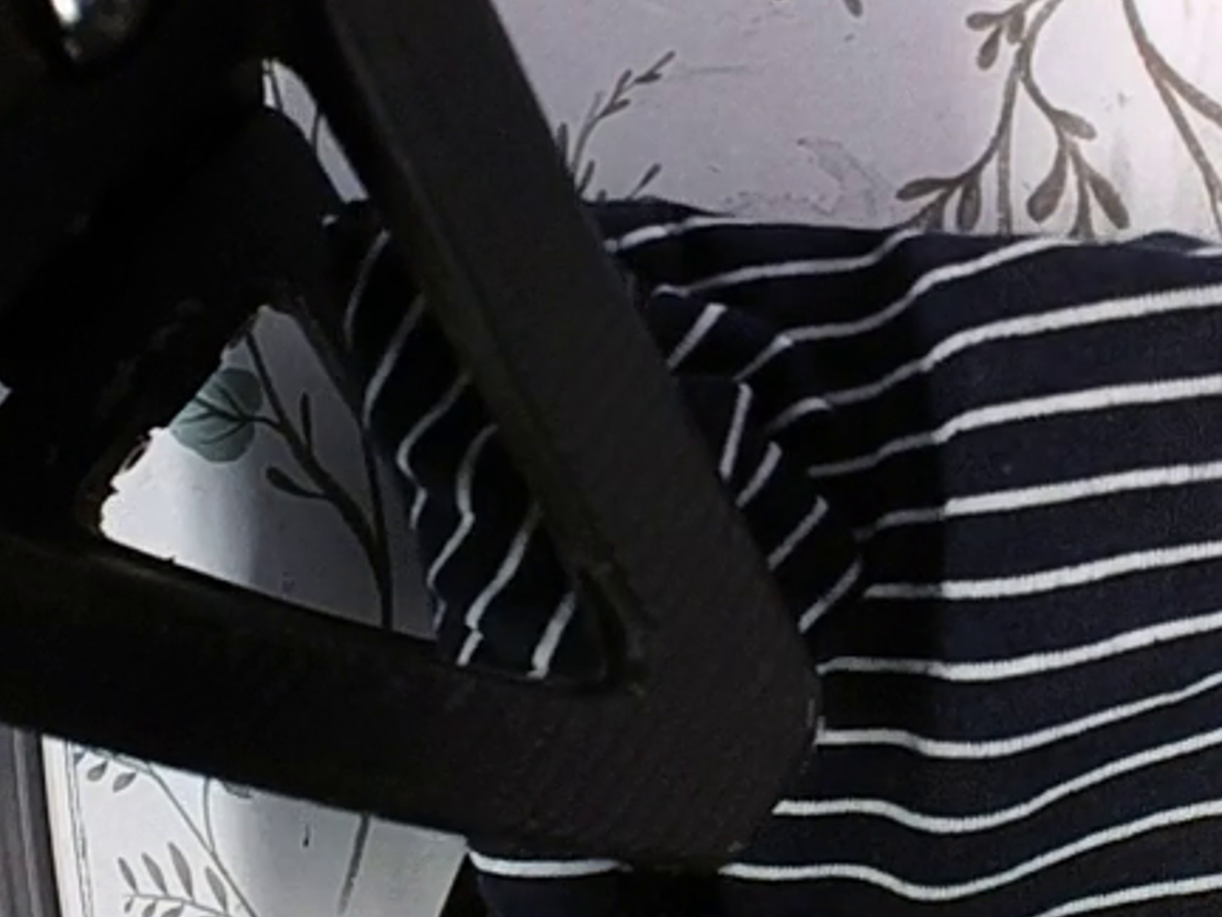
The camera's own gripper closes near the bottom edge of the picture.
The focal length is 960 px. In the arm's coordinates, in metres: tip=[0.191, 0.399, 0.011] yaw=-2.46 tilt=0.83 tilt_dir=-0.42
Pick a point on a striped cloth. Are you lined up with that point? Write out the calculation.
Striped cloth: at (1093, 505)
Spot straight below the gripper: (586, 872)
Gap right in the image ≈ 0.056 m
Gap up in the image ≈ 0.036 m
Image right, in the arm's axes = (cos(yaw), sin(yaw)) = (cos(-2.46), sin(-2.46)) = (-0.777, -0.630)
Image up, in the arm's axes = (-sin(yaw), cos(yaw)) = (0.630, -0.777)
Move = gap right * image right + gap up * image up = 0.056 * (-0.777, -0.630) + 0.036 * (0.630, -0.777) = (-0.021, -0.063) m
Target = tip + move = (0.191, 0.399) + (-0.021, -0.063) = (0.170, 0.336) m
Length of the move = sqrt((-0.021)^2 + (-0.063)^2) = 0.066 m
Lined up (within 0.02 m)? 0.066 >= 0.02, so no
